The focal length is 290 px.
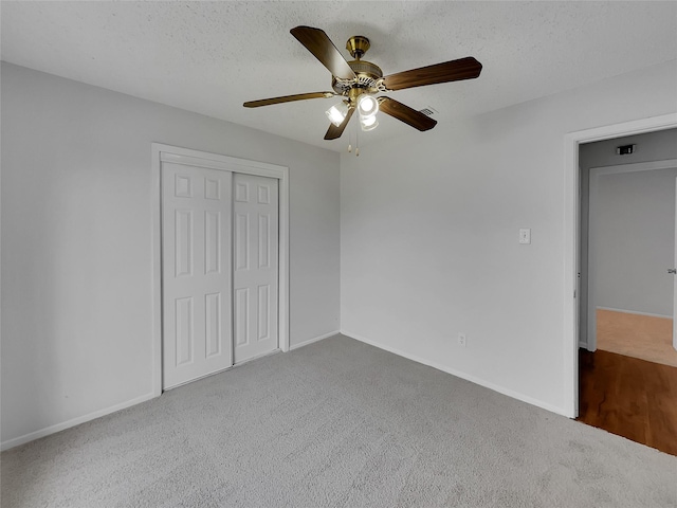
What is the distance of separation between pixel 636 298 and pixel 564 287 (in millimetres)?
4159

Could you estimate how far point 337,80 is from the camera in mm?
1533

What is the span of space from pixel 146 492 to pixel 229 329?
4.87ft

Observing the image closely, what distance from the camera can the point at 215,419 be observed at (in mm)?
2154

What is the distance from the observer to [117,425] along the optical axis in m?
2.08

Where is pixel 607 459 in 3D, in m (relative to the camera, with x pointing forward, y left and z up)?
(1.75, -1.60, -1.22)

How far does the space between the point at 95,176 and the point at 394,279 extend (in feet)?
9.23

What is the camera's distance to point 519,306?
244 centimetres

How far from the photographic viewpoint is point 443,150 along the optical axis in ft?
9.43

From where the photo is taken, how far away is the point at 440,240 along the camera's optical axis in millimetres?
2920

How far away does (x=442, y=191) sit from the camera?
289 cm

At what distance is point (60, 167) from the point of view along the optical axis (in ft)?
6.59

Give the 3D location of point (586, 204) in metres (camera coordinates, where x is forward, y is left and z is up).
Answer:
(3.35, -2.82, 0.56)

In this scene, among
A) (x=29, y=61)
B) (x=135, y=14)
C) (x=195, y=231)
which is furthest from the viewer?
(x=195, y=231)

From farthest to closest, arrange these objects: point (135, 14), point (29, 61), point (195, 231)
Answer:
point (195, 231)
point (29, 61)
point (135, 14)

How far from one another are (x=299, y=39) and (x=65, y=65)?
1.78 meters

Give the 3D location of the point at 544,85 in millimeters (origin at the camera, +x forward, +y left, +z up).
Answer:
(2100, -1466, 1203)

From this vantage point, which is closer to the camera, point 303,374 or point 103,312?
point 103,312

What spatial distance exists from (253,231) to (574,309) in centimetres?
288

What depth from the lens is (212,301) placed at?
2.81 metres

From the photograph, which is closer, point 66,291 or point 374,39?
point 374,39

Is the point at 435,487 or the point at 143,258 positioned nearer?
the point at 435,487

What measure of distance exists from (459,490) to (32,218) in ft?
9.97
